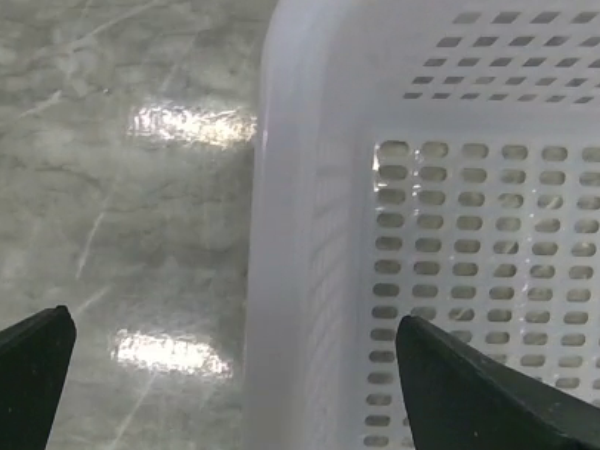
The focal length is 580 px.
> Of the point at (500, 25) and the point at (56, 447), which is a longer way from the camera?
The point at (56, 447) sits farther back.
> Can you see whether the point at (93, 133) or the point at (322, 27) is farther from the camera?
I'd go with the point at (93, 133).
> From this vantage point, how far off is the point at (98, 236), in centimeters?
I'd estimate 23.5cm.
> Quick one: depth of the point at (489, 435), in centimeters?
Around 9.3cm.
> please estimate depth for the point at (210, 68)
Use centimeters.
Somewhere near 23.1cm.
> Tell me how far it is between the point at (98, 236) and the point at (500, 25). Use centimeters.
Just about 16.6cm.
